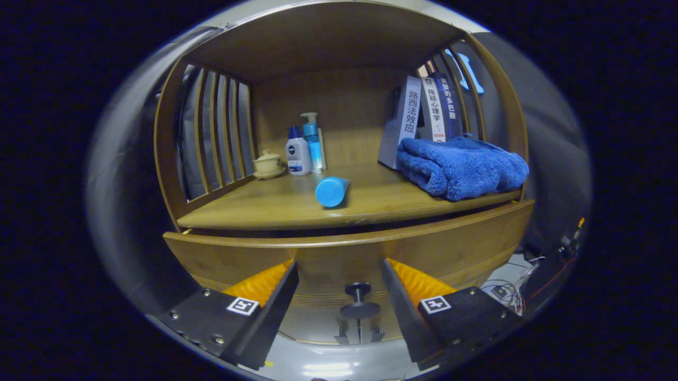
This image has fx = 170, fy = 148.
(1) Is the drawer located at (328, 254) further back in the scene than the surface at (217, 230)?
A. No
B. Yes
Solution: A
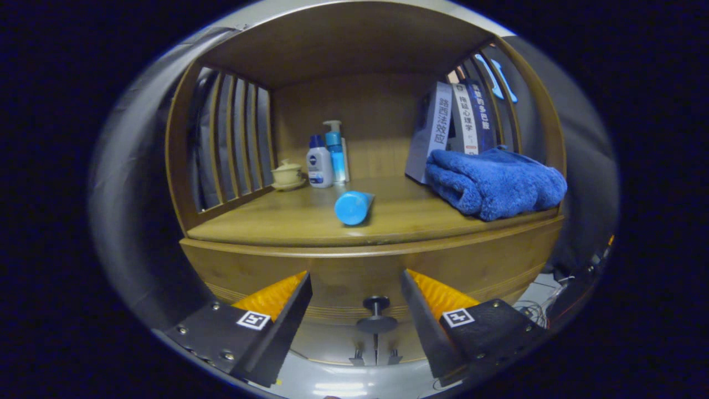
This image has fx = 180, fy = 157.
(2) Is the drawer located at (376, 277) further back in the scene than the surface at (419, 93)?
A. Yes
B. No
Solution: B
